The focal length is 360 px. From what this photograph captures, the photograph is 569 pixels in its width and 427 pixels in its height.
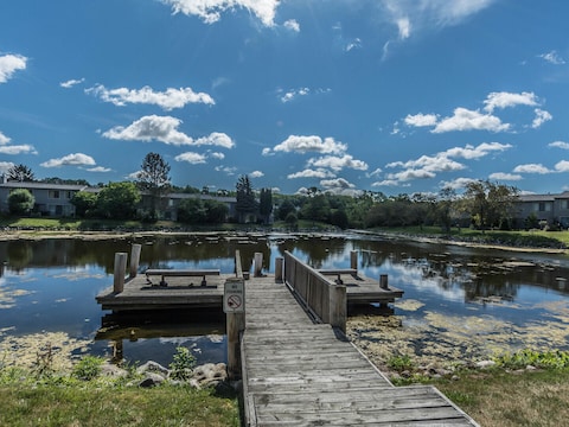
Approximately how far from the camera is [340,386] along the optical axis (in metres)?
4.71

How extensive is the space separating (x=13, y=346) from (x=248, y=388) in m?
7.21

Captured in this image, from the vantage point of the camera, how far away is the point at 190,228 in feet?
191

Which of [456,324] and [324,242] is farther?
[324,242]

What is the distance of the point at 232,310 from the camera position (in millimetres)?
6438

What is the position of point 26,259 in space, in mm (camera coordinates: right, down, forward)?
(-16347, 2902, 22457)

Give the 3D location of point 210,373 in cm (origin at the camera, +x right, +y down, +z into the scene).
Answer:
(-139, 298, 670)

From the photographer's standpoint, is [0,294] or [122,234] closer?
[0,294]

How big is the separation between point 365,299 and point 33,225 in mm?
49902

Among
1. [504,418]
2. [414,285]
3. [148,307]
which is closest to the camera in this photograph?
[504,418]

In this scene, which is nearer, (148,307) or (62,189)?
(148,307)

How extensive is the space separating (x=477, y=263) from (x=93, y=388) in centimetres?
2649

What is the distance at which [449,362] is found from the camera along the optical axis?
26.4 ft

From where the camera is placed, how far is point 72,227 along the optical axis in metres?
49.5

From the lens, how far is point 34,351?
821 cm

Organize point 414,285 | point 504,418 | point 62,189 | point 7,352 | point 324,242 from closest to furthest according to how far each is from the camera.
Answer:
point 504,418
point 7,352
point 414,285
point 324,242
point 62,189

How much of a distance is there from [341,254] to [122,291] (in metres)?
22.0

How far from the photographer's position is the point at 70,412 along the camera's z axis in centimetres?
445

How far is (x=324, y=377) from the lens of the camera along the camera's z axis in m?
5.00

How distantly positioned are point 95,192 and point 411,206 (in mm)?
59248

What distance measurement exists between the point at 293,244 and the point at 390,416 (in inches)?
1395

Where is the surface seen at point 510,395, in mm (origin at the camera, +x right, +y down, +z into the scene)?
(3309, 2672, 5391)

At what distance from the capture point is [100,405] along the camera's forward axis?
467 cm
